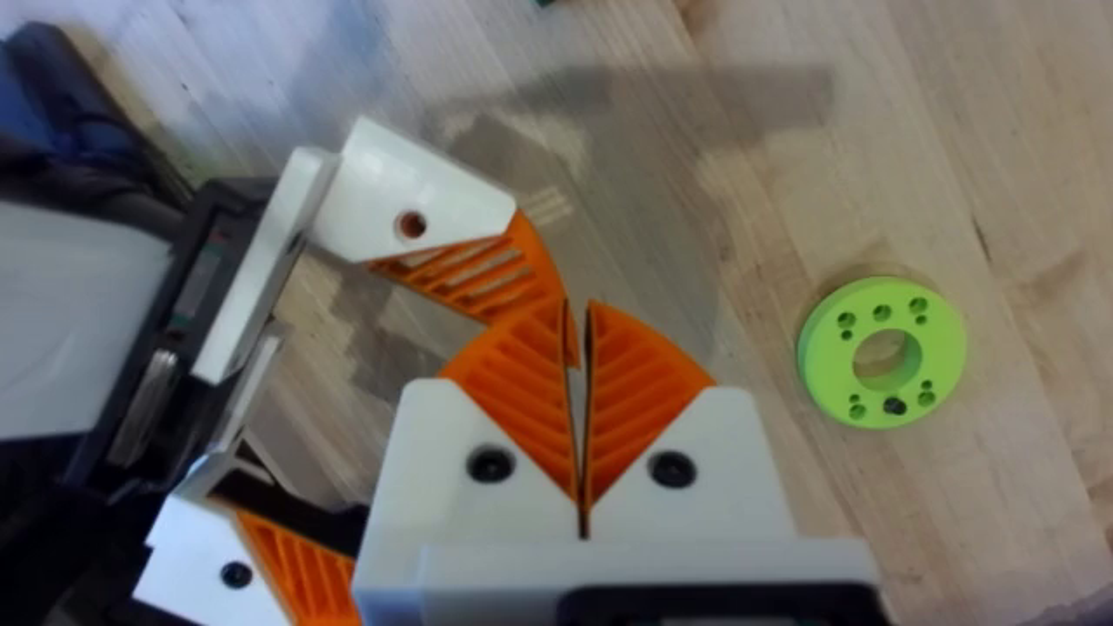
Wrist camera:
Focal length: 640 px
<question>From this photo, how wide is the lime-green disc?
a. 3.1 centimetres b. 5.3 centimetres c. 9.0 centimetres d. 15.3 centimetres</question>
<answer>c. 9.0 centimetres</answer>
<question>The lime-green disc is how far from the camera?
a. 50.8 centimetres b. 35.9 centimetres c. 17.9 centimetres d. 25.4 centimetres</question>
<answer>b. 35.9 centimetres</answer>
